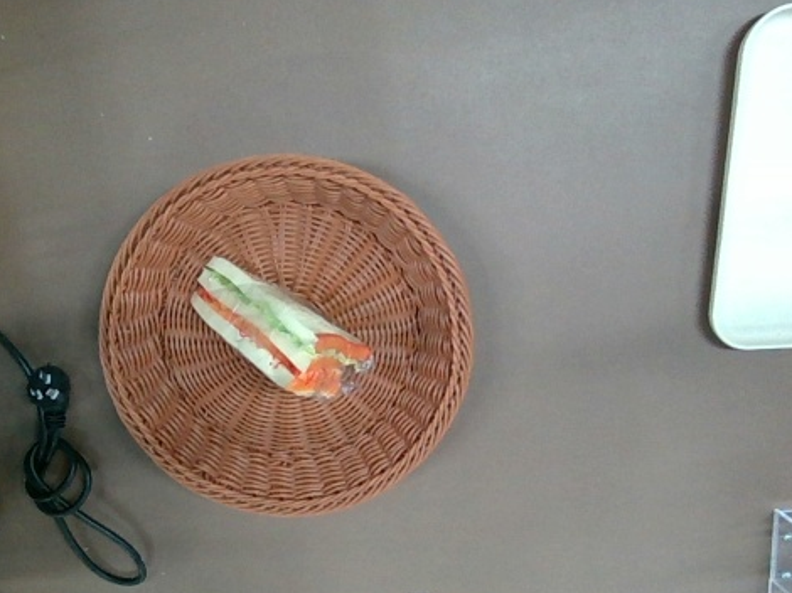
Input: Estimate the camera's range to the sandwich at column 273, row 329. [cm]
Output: It's 47.3 cm away.
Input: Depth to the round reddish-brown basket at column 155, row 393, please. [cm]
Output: I'd estimate 54.9 cm.
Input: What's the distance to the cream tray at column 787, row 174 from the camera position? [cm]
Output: About 51.7 cm.
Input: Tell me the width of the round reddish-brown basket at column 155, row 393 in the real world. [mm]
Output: Close to 293 mm.
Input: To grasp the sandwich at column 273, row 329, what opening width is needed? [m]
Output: Around 0.058 m across.
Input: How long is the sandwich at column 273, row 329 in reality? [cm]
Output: My estimate is 15.1 cm.
